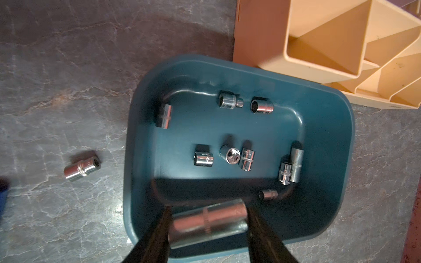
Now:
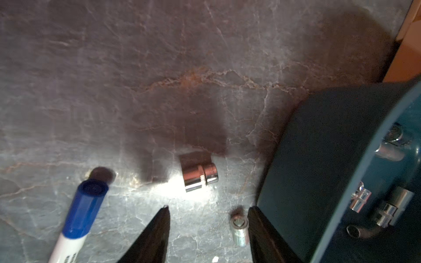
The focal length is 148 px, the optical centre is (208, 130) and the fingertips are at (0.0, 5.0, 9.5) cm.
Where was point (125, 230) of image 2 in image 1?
[34, 224]
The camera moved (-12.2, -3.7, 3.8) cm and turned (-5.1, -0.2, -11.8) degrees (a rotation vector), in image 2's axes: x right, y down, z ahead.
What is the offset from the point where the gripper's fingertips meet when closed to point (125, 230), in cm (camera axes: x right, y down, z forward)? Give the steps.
In image 1: (34, 224)
Lens distortion: small
With the camera's turn undone = (34, 224) rotated by (5.1, 0.2, 11.8) degrees = (29, 171)
Parallax in x = 29 − 125 = -96 px
Pixels from centre = 29 − 208 = -179 px
Depth = (focal length × move right − pixels from centre × move ahead) / parallax = (148 × (-12.2) − (-179) × 3.8) / (-96) = (-1805.6 − (-680.2)) / (-96) = -1125.4 / (-96) = 11.7 cm
Right of the camera ≈ -6.5 cm
Down from the camera ≈ 7.4 cm
Offset = (right, down, depth) − fingertips = (-6.5, 7.4, 11.7) − (0.0, 5.0, 9.5) = (-6.5, 2.4, 2.2) cm
Between the fingers? no
